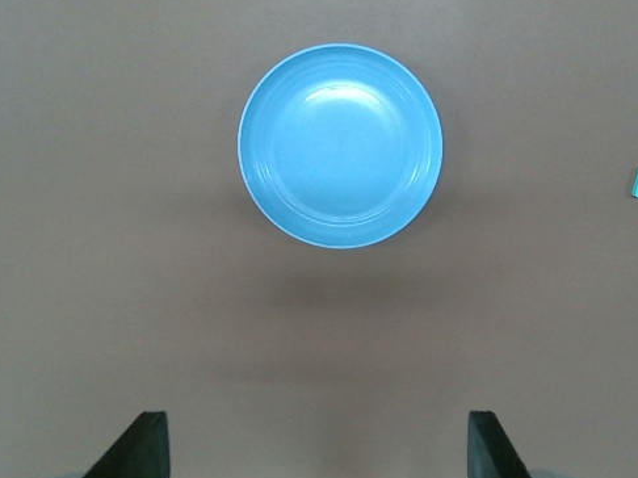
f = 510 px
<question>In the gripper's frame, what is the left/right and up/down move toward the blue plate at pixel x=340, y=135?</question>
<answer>2 mm left; 125 mm up</answer>
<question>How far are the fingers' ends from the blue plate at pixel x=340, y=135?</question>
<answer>375 mm</answer>
